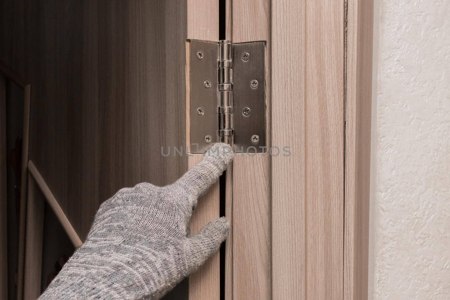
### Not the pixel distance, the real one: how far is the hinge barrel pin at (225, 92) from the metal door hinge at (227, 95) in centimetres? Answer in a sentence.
distance from the hinge barrel pin at (225, 92) to the metal door hinge at (227, 95) is roughly 0.4 cm

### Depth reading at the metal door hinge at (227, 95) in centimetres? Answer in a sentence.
The distance from the camera to the metal door hinge at (227, 95) is 36.9 cm.

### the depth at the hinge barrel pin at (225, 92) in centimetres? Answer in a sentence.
The hinge barrel pin at (225, 92) sits 36.9 cm from the camera.

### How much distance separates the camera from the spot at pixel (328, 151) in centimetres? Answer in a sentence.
The depth of the spot at pixel (328, 151) is 34.3 cm.

